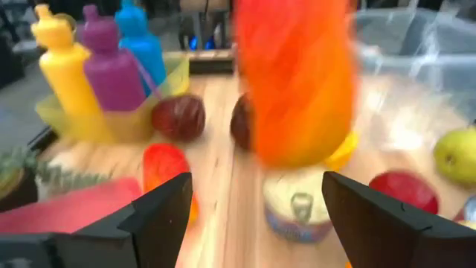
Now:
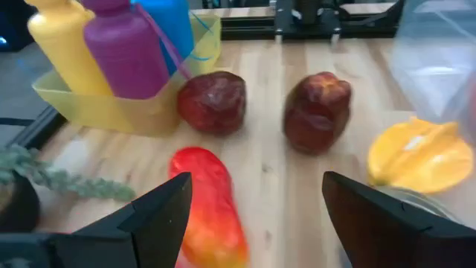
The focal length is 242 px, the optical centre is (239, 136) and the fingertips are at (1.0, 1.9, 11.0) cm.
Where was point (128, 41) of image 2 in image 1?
[116, 70]
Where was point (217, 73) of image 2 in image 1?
[184, 96]
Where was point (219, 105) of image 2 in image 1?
[183, 116]
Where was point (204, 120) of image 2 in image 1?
[171, 128]
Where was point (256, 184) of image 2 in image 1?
[209, 172]
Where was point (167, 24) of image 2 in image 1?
[146, 61]
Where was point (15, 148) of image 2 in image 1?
[25, 147]
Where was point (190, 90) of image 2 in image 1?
[161, 107]
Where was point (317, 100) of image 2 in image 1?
[251, 110]
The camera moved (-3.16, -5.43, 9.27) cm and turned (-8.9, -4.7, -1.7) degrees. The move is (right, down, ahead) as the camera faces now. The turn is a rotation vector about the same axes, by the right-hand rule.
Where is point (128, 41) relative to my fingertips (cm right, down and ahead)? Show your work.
In image 1: (116, 70)
Lens distortion: small, but the parallax is too slight for a reliable depth
Depth by eye ≈ 23.6 cm
Right of the camera ≈ -11.0 cm
Down from the camera ≈ -9.4 cm
From the fingertips = (right, down, depth) - fingertips = (-11.0, -9.4, 23.6) - (1.0, 1.9, 11.0) = (-12.0, -11.3, 12.6) cm
Between the fingers? no
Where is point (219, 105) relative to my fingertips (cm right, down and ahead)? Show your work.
In image 1: (183, 116)
Lens distortion: small
With the camera's turn undone = (183, 116) rotated by (8.9, 4.7, 1.7) degrees = (204, 77)
Shift in y = 77 - 105 = -28 px
Pixels from centre = 77 - 136 = -59 px
Depth = (focal length * move down - pixels from centre * move ahead) / shift = (242 * (-5.43) - (-59) * 9.27) / (-28) = (-1314.06 - (-546.93)) / (-28) = -767.13 / (-28) = 27.4 cm
Right of the camera = (x - centre x) * depth / focal length = (219 - 239) * 27.4 / 242 = -2.3 cm
Down from the camera = (y - centre y) * depth / focal length = (105 - 136) * 27.4 / 242 = -3.5 cm
From the fingertips = (right, down, depth) - fingertips = (-2.3, -3.5, 27.4) - (1.0, 1.9, 11.0) = (-3.3, -5.4, 16.4) cm
Between the fingers? no
